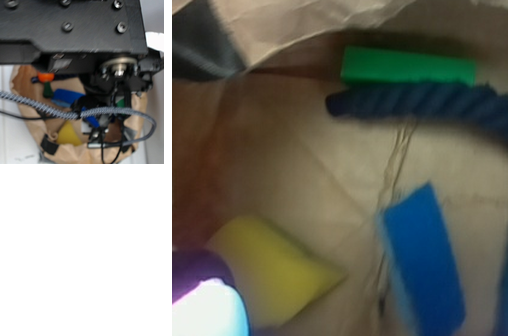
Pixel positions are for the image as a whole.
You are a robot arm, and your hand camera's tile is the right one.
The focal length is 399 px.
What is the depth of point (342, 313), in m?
0.199
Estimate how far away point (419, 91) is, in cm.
17.0
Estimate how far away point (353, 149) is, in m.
0.211
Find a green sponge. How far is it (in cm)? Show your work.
Pixel: (408, 65)
Opposite edges: (342, 64), (474, 66)
Span in the image = sqrt((474 - 342)^2 + (66 - 64)^2) = 132 px
Actual span: about 6.0 cm
Distance = focal length * actual span / span in the image = 399 * 6.0 / 132 = 18.1 cm
